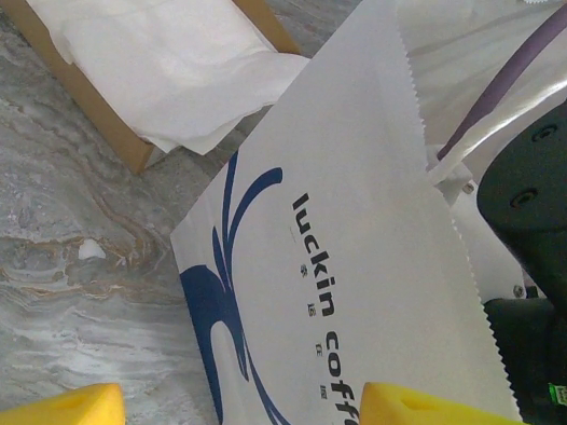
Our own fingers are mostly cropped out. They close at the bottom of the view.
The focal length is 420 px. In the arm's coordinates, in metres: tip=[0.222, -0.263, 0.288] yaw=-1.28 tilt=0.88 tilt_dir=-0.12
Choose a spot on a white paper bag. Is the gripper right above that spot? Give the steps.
White paper bag: at (322, 258)
Going straight down, the gripper lands at: (89, 400)
Error right in the picture ~ 0.064 m
Error up in the picture ~ 0.058 m
Picture right, in the arm's axes = (cos(yaw), sin(yaw)) = (cos(-1.28), sin(-1.28)) = (0.287, -0.958)
Picture up, in the arm's axes = (-sin(yaw), cos(yaw)) = (0.958, 0.287)
Move = error right * picture right + error up * picture up = 0.064 * (0.287, -0.958) + 0.058 * (0.958, 0.287) = (0.074, -0.045) m
Target = tip + move = (0.222, -0.263) + (0.074, -0.045) = (0.296, -0.308) m
Distance to move = sqrt(0.074**2 + (-0.045)**2) = 0.087 m
Lined up (within 0.02 m)? 0.087 >= 0.02, so no
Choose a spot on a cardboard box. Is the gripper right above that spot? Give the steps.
Cardboard box: at (136, 151)
Going straight down, the gripper lands at: (89, 400)
Error right in the picture ~ 0.011 m
Error up in the picture ~ 0.198 m
Picture right, in the arm's axes = (cos(yaw), sin(yaw)) = (cos(-1.28), sin(-1.28)) = (0.287, -0.958)
Picture up, in the arm's axes = (-sin(yaw), cos(yaw)) = (0.958, 0.287)
Move = error right * picture right + error up * picture up = 0.011 * (0.287, -0.958) + 0.198 * (0.958, 0.287) = (0.193, 0.046) m
Target = tip + move = (0.222, -0.263) + (0.193, 0.046) = (0.415, -0.217) m
Distance to move = sqrt(0.193**2 + 0.046**2) = 0.198 m
Lined up (within 0.02 m)? 0.198 >= 0.02, so no
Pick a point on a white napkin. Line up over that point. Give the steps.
White napkin: at (177, 58)
Going straight down, the gripper lands at: (89, 400)
Error right in the picture ~ 0.043 m
Error up in the picture ~ 0.310 m
Picture right, in the arm's axes = (cos(yaw), sin(yaw)) = (cos(-1.28), sin(-1.28)) = (0.287, -0.958)
Picture up, in the arm's axes = (-sin(yaw), cos(yaw)) = (0.958, 0.287)
Move = error right * picture right + error up * picture up = 0.043 * (0.287, -0.958) + 0.310 * (0.958, 0.287) = (0.309, 0.048) m
Target = tip + move = (0.222, -0.263) + (0.309, 0.048) = (0.531, -0.215) m
Distance to move = sqrt(0.309**2 + 0.048**2) = 0.313 m
Lined up already (within 0.02 m)? 0.313 >= 0.02, so no
